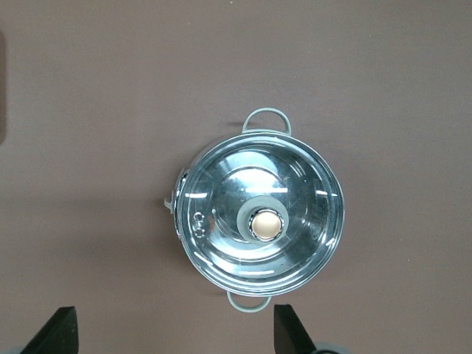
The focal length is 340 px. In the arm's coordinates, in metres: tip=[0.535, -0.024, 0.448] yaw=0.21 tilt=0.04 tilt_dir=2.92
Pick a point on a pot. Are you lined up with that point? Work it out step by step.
Pot: at (256, 205)
Going straight down, the gripper lands at: (197, 206)
Error right in the picture ≈ 0.080 m
Error up in the picture ≈ 0.011 m
Picture right, in the arm's axes = (cos(yaw), sin(yaw)) = (cos(0.21), sin(0.21)) = (0.978, 0.208)
Picture up, in the arm's axes = (-sin(yaw), cos(yaw)) = (-0.208, 0.978)
Move = error right × picture right + error up × picture up = 0.080 × (0.978, 0.208) + 0.011 × (-0.208, 0.978) = (0.076, 0.027) m
Target = tip + move = (0.535, -0.024) + (0.076, 0.027) = (0.611, 0.003) m
Distance to move = √(0.076² + 0.027²) = 0.081 m
Lined up (within 0.02 m)? 0.081 ≥ 0.02, so no
